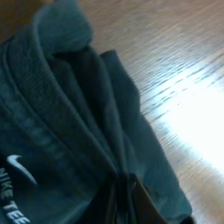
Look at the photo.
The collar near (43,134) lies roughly 5.4 cm from the fingertips.
